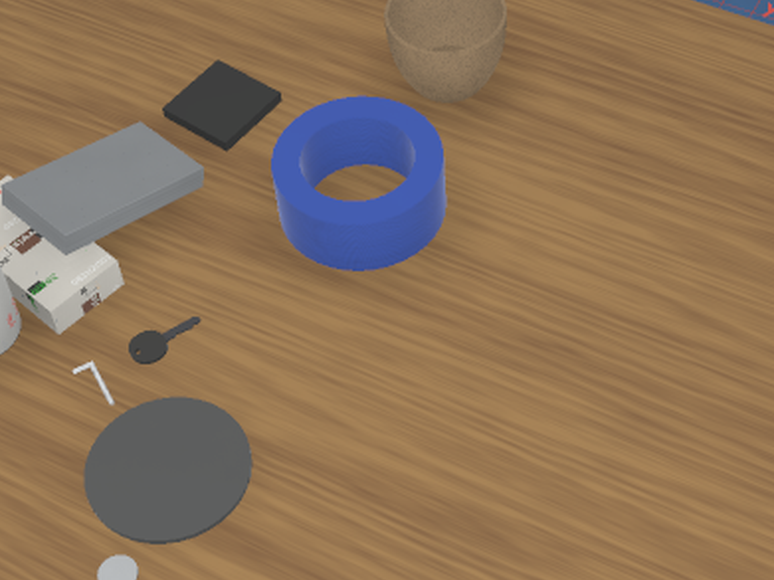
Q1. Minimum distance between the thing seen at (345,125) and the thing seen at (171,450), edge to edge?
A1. 13 cm

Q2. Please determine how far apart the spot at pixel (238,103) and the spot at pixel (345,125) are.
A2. 10 cm

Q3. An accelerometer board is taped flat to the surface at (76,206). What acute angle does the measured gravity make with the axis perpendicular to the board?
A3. 15°

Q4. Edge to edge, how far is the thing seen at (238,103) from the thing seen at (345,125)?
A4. 5 cm

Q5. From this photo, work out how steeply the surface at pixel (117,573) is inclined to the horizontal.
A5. 0°

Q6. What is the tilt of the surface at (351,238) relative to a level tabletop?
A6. 90°

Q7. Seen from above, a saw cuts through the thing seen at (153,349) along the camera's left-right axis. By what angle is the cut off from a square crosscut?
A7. 70°

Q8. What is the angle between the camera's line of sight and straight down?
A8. 38°

